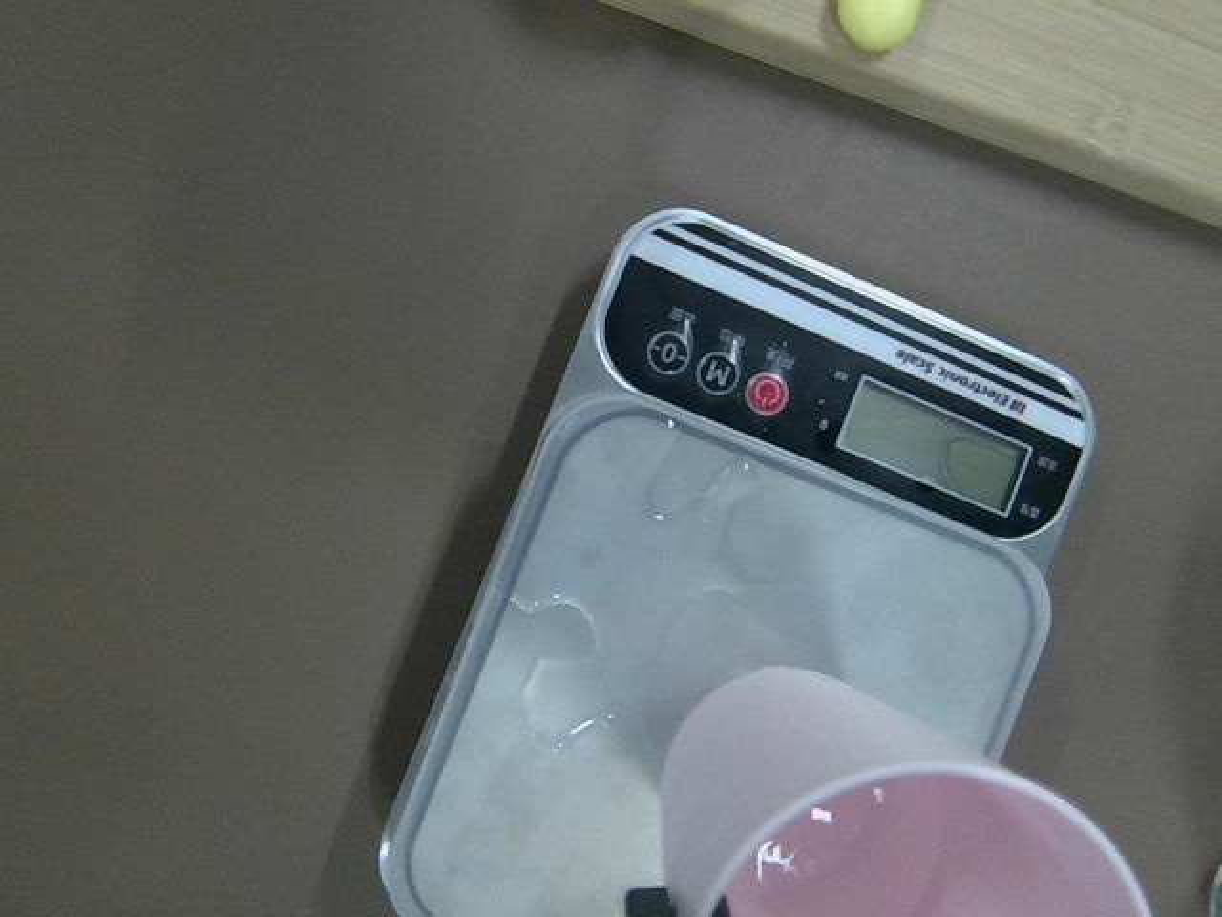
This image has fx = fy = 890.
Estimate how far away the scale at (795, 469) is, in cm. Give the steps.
Actual span ~ 14.3 cm
Edge pixels: (501, 544), (1002, 742)
Span in the image = sqrt((1002 - 501)**2 + (742 - 544)**2) = 539 px
Distance = focal length * actual span / span in the image = 890 * 14.3 / 539 = 23.6 cm
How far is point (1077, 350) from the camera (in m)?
0.273
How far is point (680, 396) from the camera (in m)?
0.238
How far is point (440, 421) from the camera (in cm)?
25.3
